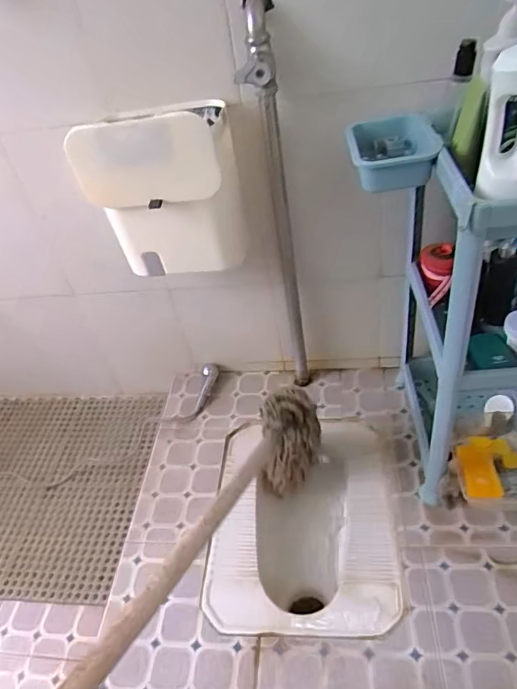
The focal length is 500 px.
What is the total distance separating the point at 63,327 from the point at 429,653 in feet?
3.69

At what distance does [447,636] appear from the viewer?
863 mm

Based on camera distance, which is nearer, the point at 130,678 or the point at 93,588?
the point at 130,678

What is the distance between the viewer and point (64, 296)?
4.279ft

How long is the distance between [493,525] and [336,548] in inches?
12.68

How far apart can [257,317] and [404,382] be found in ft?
1.35

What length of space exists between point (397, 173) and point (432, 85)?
223 millimetres

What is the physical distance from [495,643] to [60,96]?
1.24m

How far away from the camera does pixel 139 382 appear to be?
4.812 ft

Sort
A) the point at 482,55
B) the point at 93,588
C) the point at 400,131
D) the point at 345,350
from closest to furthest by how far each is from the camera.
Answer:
1. the point at 482,55
2. the point at 400,131
3. the point at 93,588
4. the point at 345,350

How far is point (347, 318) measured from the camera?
130.0 centimetres

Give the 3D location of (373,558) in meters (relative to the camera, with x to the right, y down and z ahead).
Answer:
(0.227, 0.420, 0.990)

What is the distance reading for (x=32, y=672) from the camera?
0.99m

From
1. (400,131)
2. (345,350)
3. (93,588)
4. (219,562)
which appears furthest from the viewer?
(345,350)

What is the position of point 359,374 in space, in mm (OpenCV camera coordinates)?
(269, 79, 1343)

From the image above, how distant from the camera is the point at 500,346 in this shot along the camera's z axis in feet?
2.93

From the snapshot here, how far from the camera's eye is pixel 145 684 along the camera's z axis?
854mm

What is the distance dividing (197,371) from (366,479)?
544 mm

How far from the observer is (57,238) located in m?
1.18

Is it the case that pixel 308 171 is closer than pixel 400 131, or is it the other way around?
pixel 400 131

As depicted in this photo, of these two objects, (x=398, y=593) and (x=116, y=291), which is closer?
(x=398, y=593)

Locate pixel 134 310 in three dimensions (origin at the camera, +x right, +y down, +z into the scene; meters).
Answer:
(-0.323, -0.089, 1.309)

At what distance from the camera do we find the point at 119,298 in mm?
1290
